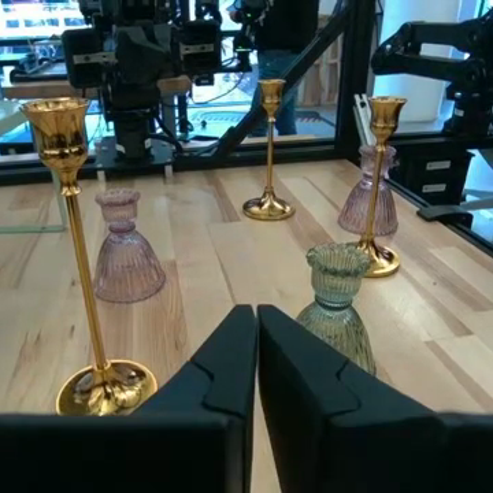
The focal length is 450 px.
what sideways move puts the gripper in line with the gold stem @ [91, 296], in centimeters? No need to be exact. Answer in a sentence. To line the gripper up with the gold stem @ [91, 296], it needs to move 9 centimeters left.
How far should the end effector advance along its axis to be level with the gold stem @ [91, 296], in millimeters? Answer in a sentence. The remaining forward travel before the fingers are even with the gold stem @ [91, 296] is 144 millimeters.
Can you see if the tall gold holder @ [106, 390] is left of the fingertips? yes
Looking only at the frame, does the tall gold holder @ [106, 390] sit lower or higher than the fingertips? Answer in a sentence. In the frame, the tall gold holder @ [106, 390] appears lower than the fingertips.
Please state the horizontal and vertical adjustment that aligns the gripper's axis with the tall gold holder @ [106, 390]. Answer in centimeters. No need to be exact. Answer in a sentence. The alignment correction needed for the tall gold holder @ [106, 390] in the end effector's frame is 8 centimeters left and 13 centimeters down.
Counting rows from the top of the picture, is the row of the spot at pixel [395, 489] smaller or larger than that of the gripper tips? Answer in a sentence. The row number is larger for the spot at pixel [395, 489].
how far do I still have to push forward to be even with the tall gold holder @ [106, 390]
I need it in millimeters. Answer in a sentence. The forward distance from the fingertips along the approach axis to the tall gold holder @ [106, 390] is 142 millimeters.
